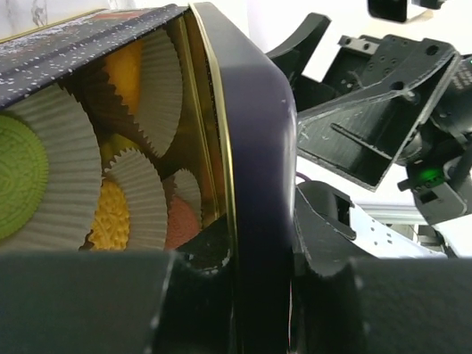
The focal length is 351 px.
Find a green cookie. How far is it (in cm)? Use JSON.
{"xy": [10, 177], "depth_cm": 12.2}
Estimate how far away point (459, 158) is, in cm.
31.4
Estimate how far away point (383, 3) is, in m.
0.270
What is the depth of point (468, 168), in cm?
30.9
